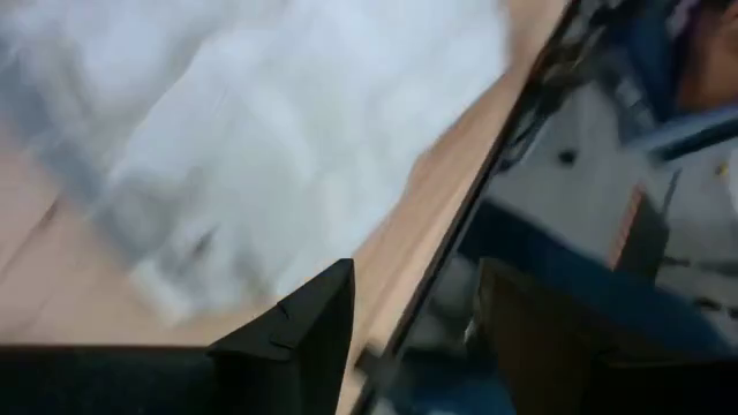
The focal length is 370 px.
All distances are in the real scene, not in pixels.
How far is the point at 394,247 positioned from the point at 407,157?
0.073 m

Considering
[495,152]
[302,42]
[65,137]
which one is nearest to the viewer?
[65,137]

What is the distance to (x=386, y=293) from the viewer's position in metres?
0.301

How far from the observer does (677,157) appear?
3.523ft

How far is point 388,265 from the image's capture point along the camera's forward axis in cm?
30.0

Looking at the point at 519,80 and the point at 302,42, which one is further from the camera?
the point at 519,80

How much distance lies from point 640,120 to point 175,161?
1174 millimetres

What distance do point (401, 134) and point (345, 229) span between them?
0.295ft

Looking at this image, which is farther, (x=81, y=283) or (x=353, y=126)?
(x=353, y=126)

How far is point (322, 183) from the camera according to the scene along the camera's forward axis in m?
0.263

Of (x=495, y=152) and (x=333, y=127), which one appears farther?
(x=495, y=152)

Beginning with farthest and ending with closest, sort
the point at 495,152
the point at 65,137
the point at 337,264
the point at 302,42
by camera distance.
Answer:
the point at 495,152 → the point at 302,42 → the point at 65,137 → the point at 337,264

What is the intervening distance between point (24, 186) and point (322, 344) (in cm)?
19.6

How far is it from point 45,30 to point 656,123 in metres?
1.215

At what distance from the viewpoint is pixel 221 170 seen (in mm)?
226

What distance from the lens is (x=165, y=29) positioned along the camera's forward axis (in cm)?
20.7

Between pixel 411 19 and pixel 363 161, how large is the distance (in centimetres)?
12.4

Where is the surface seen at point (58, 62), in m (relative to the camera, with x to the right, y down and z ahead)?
(-0.156, -0.073, 0.183)

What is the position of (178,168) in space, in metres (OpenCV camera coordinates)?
(-0.112, -0.024, 0.213)

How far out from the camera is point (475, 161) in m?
0.345

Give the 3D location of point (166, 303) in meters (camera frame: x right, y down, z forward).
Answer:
(-0.119, 0.054, 0.215)

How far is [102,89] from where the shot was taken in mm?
193

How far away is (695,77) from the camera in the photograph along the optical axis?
854 mm
